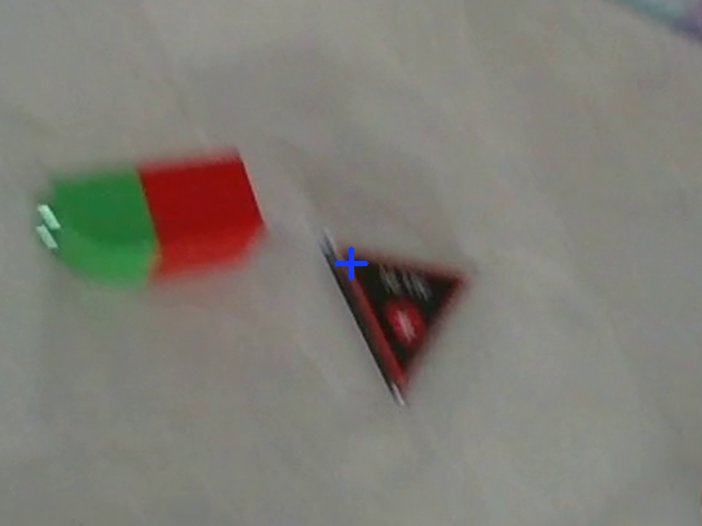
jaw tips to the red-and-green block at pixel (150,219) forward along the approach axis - 154 mm.
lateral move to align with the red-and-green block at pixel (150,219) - 57 mm left.
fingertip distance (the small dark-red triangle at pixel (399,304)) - 206 mm.
